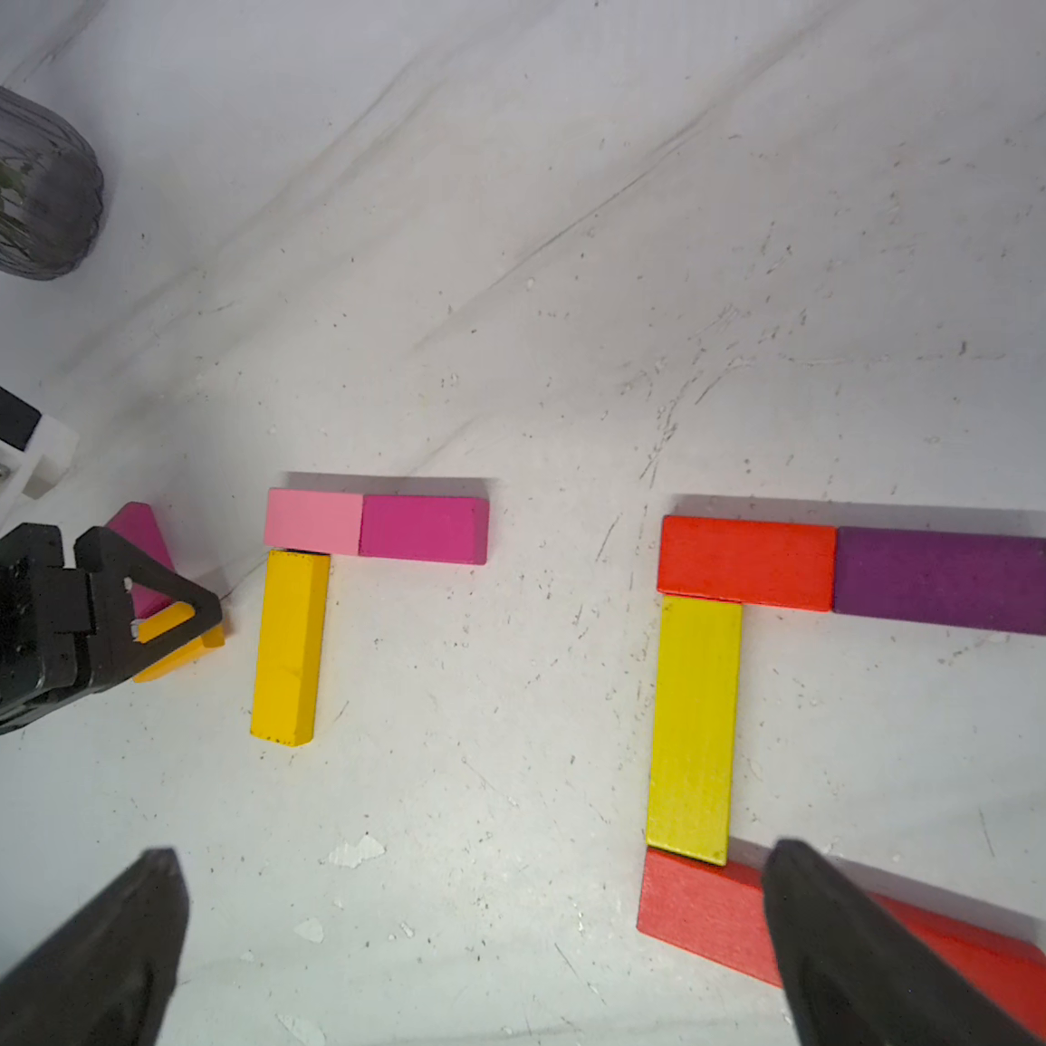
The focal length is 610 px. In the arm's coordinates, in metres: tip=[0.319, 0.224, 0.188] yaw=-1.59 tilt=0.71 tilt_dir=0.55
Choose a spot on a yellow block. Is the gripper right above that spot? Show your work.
Yellow block: pixel (694, 731)
Spot straight below the gripper: (646, 717)
Gap right in the picture ≈ 0.020 m
Gap up in the picture ≈ -0.002 m
Picture right, in the arm's axes = (cos(yaw), sin(yaw)) = (cos(-1.59), sin(-1.59)) = (-0.019, -1.000)
Picture up, in the arm's axes = (-sin(yaw), cos(yaw)) = (1.000, -0.019)
Move = gap right × picture right + gap up × picture up = 0.020 × (-0.019, -1.000) + (-0.002) × (1.000, -0.019) = (-0.002, -0.020) m
Target = tip + move = (0.319, 0.224) + (-0.002, -0.020) = (0.317, 0.204) m
Length of the move = √((-0.002)² + (-0.020)²) = 0.02010 m
Lined up (within 0.02 m)? 0.02010 ≥ 0.02, so no
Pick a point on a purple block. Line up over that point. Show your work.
Purple block: pixel (943, 581)
Spot straight below the gripper: (646, 717)
Gap right in the picture ≈ 0.099 m
Gap up in the picture ≈ 0.050 m
Picture right, in the arm's axes = (cos(yaw), sin(yaw)) = (cos(-1.59), sin(-1.59)) = (-0.019, -1.000)
Picture up, in the arm's axes = (-sin(yaw), cos(yaw)) = (1.000, -0.019)
Move = gap right × picture right + gap up × picture up = 0.099 × (-0.019, -1.000) + 0.050 × (1.000, -0.019) = (0.048, -0.100) m
Target = tip + move = (0.319, 0.224) + (0.048, -0.100) = (0.367, 0.124) m
Length of the move = √(0.048² + (-0.100)²) = 0.111 m
Lined up to begin with (within 0.02 m)? 0.111 ≥ 0.02, so no
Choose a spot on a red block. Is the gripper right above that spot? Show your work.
Red block: pixel (748, 563)
Spot straight below the gripper: (646, 717)
Gap right in the picture ≈ 0.041 m
Gap up in the picture ≈ 0.057 m
Picture right, in the arm's axes = (cos(yaw), sin(yaw)) = (cos(-1.59), sin(-1.59)) = (-0.019, -1.000)
Picture up, in the arm's axes = (-sin(yaw), cos(yaw)) = (1.000, -0.019)
Move = gap right × picture right + gap up × picture up = 0.041 × (-0.019, -1.000) + 0.057 × (1.000, -0.019) = (0.056, -0.042) m
Target = tip + move = (0.319, 0.224) + (0.056, -0.042) = (0.375, 0.182) m
Length of the move = √(0.056² + (-0.042)²) = 0.070 m
Lined up (within 0.02 m)? 0.070 ≥ 0.02, so no
